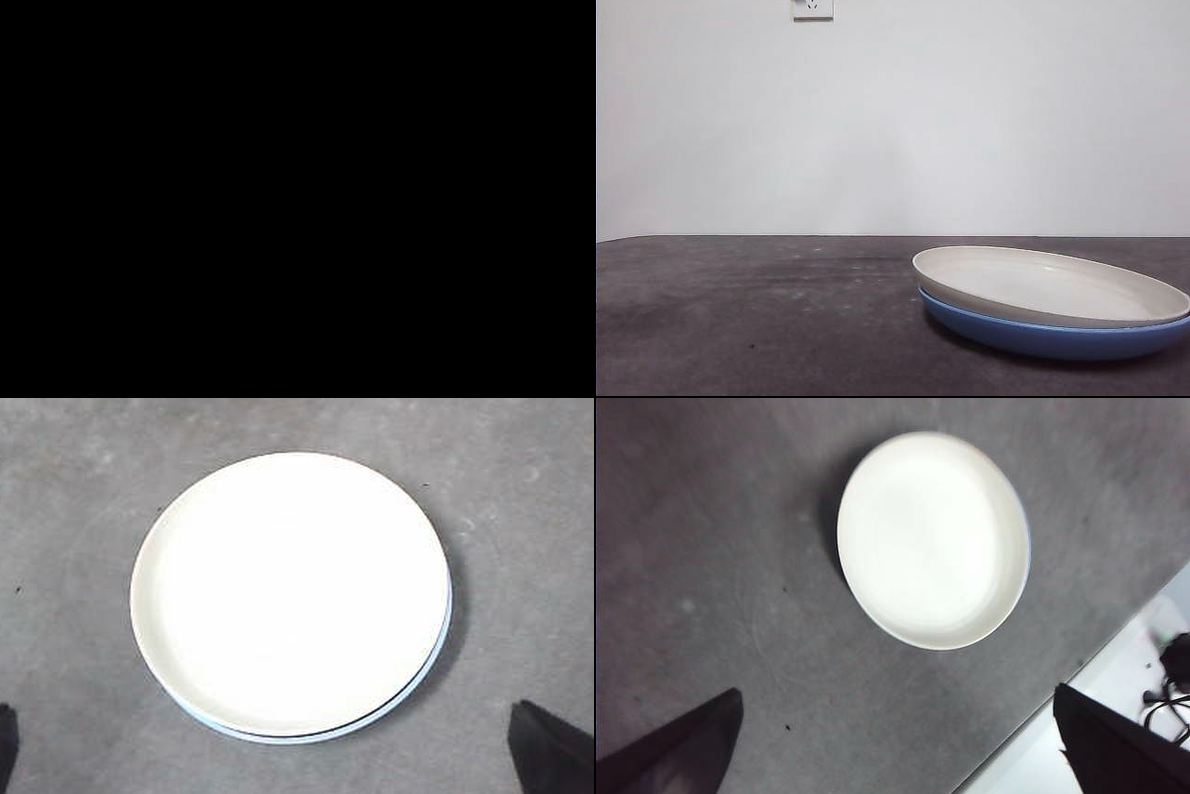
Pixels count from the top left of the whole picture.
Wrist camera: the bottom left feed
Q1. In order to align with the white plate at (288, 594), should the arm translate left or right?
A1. right

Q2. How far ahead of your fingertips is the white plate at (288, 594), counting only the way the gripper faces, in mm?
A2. 311

